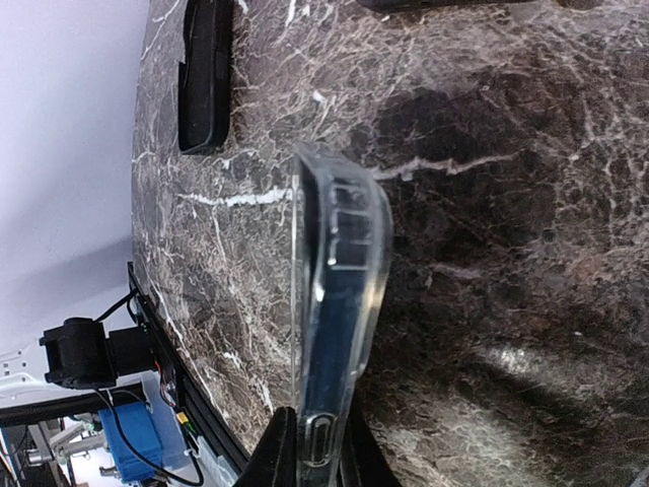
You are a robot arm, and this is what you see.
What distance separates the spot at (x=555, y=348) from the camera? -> Approximately 77 mm.
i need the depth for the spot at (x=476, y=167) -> Approximately 93 mm.
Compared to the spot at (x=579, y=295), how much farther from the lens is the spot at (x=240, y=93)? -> Approximately 123 mm.
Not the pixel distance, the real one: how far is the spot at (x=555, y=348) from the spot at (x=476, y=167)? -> Approximately 57 mm.
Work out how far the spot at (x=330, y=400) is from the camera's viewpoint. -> Approximately 67 mm.
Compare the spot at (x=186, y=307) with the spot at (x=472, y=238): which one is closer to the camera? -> The spot at (x=472, y=238).
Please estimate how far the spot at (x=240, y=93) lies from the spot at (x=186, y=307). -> Approximately 207 mm.
